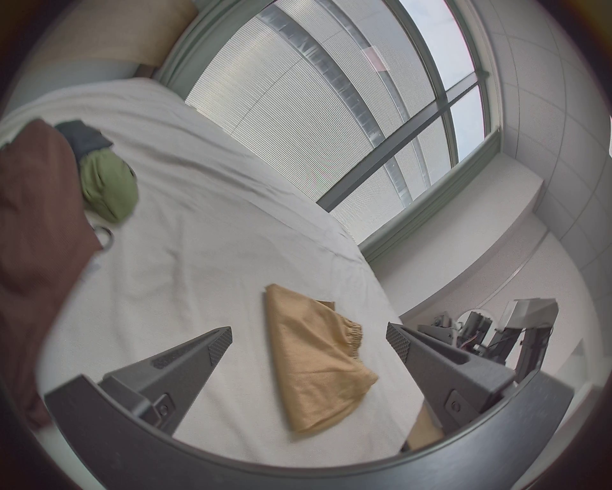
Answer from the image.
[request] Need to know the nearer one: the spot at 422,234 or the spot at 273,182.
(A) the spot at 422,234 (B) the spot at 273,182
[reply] (B) the spot at 273,182
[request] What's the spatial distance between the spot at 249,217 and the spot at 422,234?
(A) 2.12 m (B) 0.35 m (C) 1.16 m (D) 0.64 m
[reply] (A) 2.12 m
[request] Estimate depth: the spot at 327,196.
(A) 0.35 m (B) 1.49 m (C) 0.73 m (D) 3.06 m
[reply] (B) 1.49 m
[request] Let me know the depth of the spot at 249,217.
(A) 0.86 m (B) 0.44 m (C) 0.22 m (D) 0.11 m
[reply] (B) 0.44 m
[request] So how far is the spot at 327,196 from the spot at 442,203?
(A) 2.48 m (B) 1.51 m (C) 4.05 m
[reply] (B) 1.51 m
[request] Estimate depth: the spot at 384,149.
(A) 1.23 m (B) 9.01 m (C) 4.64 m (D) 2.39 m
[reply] (A) 1.23 m
